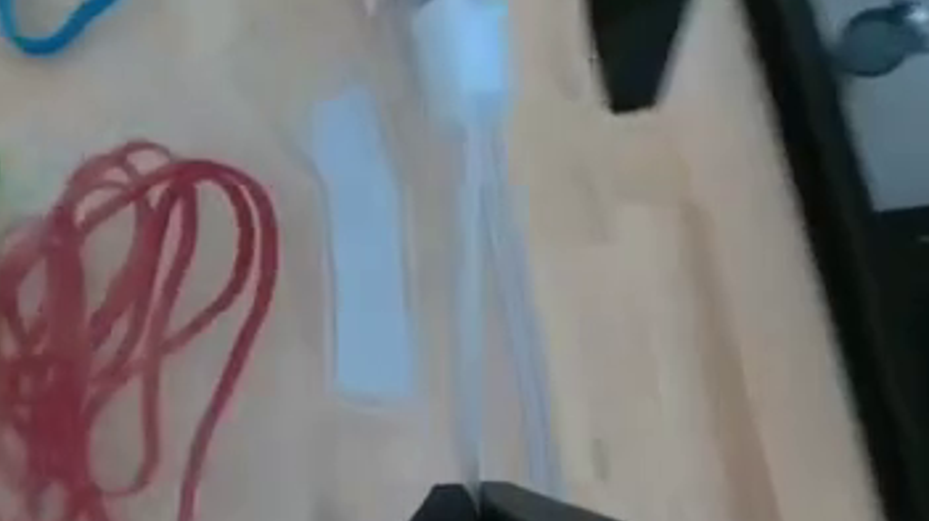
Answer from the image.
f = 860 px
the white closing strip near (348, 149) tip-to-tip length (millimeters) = 101
